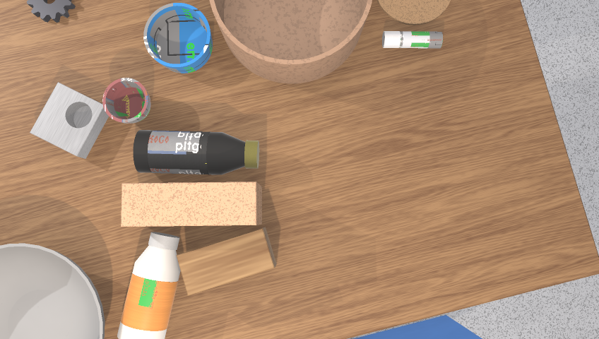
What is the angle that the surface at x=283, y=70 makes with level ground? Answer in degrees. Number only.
90

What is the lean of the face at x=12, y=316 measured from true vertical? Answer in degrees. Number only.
89

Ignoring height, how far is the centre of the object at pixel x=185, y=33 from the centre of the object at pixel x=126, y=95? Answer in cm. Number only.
8.9

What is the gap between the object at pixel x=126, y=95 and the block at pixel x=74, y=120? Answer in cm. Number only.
0.5

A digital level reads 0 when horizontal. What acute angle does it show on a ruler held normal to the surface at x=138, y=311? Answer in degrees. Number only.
82

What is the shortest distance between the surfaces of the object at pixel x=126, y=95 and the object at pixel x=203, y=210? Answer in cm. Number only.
6.8

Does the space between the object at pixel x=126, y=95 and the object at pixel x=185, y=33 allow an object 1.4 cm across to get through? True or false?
true

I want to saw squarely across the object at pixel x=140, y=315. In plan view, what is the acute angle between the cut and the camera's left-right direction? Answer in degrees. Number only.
12

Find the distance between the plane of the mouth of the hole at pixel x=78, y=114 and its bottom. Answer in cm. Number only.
1.9

